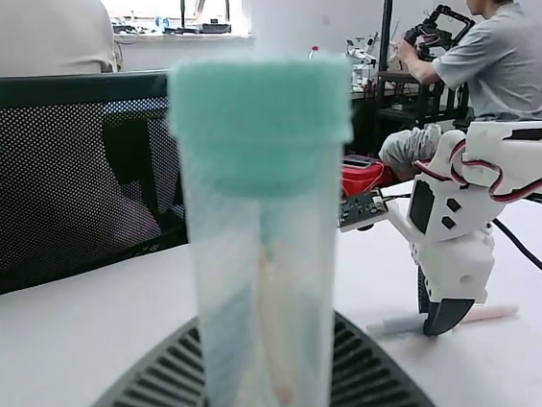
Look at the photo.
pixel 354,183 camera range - 206 centimetres
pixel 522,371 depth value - 31 centimetres
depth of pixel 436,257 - 31 centimetres
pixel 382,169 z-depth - 209 centimetres
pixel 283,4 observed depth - 260 centimetres
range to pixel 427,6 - 280 centimetres
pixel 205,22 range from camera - 242 centimetres
